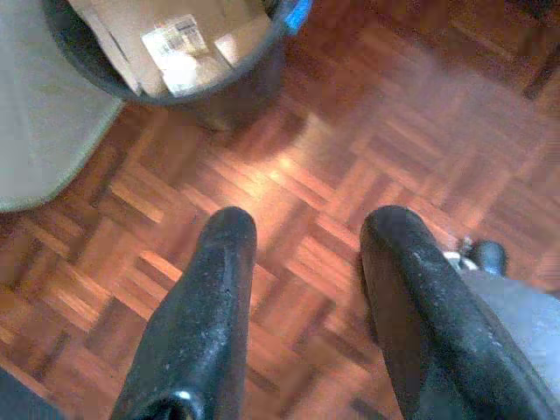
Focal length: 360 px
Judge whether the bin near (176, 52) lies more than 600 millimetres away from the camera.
nope
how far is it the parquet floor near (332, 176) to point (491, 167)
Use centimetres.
about 27.3 centimetres
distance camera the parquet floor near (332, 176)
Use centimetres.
about 63.0 centimetres
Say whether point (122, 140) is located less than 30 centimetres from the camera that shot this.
nope
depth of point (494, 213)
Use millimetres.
about 605 millimetres
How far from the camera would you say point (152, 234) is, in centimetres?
about 65.5 centimetres
